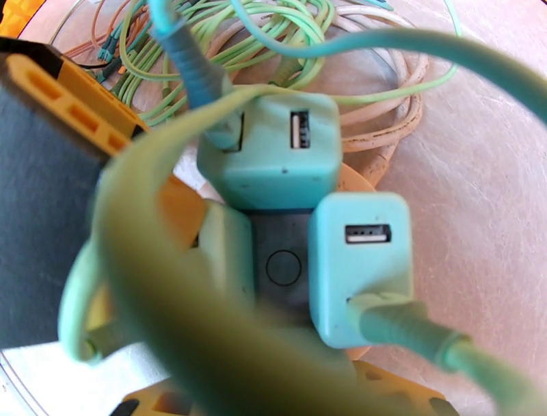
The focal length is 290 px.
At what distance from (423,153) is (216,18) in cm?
14.1

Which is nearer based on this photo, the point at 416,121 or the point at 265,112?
the point at 265,112

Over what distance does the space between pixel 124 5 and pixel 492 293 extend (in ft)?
1.081

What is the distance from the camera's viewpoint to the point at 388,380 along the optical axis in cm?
7.3

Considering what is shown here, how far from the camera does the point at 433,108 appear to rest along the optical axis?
0.431 feet

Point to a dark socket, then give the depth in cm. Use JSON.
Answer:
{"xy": [284, 264], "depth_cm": 10.7}

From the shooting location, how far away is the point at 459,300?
0.129m

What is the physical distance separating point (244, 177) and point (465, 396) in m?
0.178

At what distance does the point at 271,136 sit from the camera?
7.8 centimetres

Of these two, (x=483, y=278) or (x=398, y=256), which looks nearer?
(x=398, y=256)

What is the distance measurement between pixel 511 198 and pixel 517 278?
0.049 m

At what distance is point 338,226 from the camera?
77 mm

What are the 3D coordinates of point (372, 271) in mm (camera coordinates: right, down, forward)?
(24, 13, 75)

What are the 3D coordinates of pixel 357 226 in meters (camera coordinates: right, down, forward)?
(0.020, 0.001, 0.077)

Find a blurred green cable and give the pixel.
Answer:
(177, 287)

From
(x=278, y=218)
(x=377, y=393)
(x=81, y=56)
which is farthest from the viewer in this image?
(x=81, y=56)

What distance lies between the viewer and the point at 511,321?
0.126 metres

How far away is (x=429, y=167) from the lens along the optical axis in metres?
0.132

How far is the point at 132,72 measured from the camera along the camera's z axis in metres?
0.134
